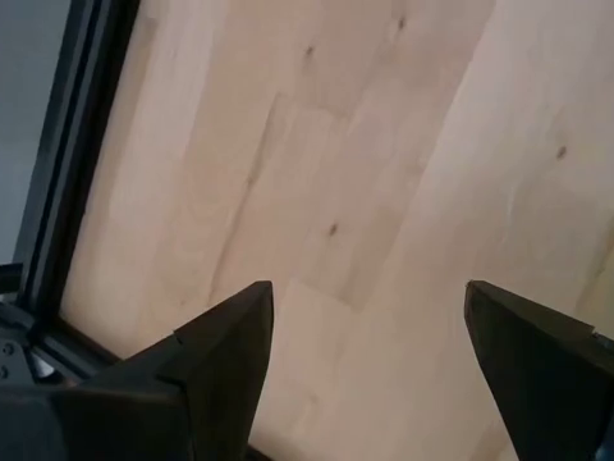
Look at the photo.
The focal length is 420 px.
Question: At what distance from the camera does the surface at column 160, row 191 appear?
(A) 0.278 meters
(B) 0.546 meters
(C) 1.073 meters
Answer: A

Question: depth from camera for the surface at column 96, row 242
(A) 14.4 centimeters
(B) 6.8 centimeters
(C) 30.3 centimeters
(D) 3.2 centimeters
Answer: C

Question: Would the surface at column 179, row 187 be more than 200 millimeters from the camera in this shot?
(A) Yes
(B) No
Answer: A

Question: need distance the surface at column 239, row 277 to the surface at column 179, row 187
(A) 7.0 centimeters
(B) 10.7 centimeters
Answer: A

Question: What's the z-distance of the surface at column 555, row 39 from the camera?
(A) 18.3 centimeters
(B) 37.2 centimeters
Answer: A

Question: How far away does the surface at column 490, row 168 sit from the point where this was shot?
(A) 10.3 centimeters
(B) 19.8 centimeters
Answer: B

